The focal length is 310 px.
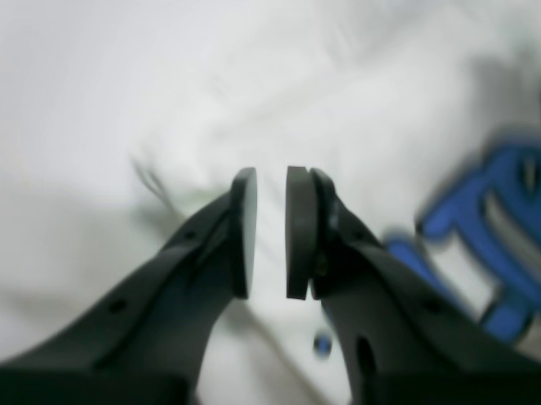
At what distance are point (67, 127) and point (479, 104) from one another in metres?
0.296

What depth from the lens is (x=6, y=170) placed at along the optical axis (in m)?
0.245

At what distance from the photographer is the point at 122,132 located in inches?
9.14

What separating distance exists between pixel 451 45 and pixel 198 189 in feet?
0.648

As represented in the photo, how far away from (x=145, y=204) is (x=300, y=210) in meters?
0.166

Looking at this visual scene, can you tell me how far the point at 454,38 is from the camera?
0.660 ft

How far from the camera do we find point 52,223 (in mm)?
234

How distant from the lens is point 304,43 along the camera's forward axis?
0.705ft

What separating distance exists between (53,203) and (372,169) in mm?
236

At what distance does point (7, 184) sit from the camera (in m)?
0.244

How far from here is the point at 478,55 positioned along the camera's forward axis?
197mm

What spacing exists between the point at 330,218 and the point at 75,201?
21.9 centimetres

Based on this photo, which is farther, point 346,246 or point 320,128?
point 320,128

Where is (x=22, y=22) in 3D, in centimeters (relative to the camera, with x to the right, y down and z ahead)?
(-20.4, -14.9, 25.6)

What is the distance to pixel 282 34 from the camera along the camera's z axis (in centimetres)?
21.7

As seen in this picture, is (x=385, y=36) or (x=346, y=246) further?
(x=385, y=36)

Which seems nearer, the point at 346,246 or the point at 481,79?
the point at 346,246

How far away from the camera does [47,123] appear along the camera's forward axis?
0.798 feet

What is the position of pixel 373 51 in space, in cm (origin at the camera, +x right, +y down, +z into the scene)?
(7.1, -10.4, 20.9)

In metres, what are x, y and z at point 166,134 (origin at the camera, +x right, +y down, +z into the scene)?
(-0.076, -0.049, 0.226)

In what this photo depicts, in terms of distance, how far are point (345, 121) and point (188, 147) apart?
0.113m
